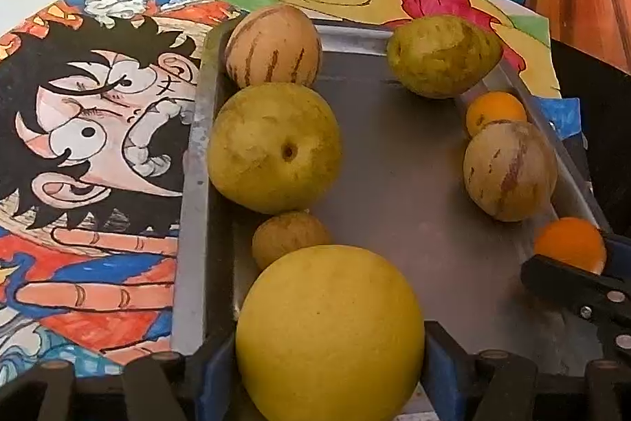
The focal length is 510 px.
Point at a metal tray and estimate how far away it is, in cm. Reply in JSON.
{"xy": [399, 202], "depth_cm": 23.8}
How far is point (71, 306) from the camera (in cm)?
16.2
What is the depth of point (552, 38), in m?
0.743
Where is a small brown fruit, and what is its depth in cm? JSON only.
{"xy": [510, 168], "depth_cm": 22.0}
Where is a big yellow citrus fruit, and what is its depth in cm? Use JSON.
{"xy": [330, 327], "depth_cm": 12.1}
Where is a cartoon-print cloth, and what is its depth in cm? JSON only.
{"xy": [36, 177], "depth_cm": 19.7}
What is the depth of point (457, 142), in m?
0.281
